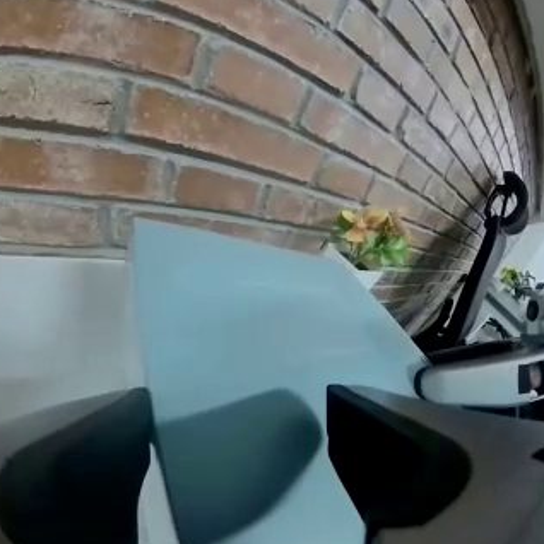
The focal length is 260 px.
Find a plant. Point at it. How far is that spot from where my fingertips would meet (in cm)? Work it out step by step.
Where the fingertips would meet: pixel (258, 382), depth ≈ 11.0 cm
Plant: pixel (370, 236), depth ≈ 30.6 cm
Ahead = object depth − fingertip depth = 30.6 − 11.0 = 19.6 cm
Right of the fingertips ≈ 15.7 cm
Down from the fingertips ≈ -8.8 cm
Straight-line distance = √(ahead² + right² + down²) = √(19.6² + 15.7² + (-8.8)²) = 26.6 cm
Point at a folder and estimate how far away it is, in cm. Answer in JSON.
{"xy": [250, 337], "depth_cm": 10.8}
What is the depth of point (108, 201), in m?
0.239
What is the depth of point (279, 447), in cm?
8.1
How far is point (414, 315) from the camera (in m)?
0.976
